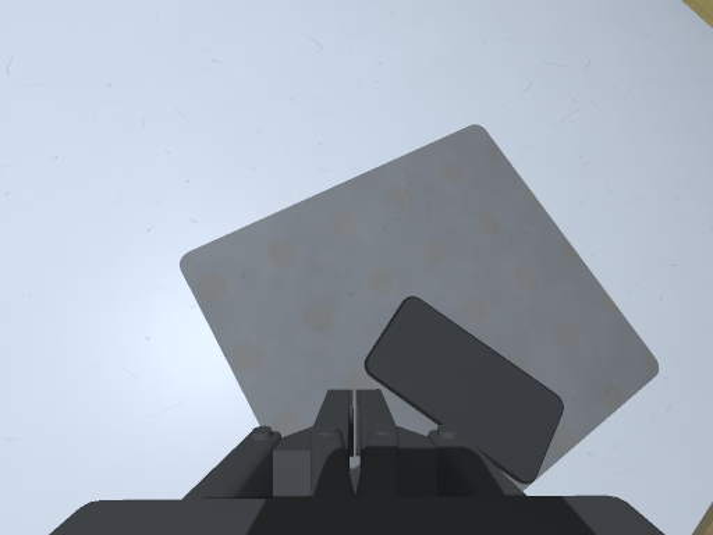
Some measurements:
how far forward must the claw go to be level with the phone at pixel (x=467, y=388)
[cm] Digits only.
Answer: 15.7
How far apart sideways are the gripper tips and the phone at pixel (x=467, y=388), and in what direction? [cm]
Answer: 8.4 right
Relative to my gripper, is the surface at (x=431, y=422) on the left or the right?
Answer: right
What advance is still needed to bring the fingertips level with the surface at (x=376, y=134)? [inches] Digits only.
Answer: 8.9
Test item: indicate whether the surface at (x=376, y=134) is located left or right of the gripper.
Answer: right
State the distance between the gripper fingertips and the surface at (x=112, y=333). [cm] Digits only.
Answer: 21.6
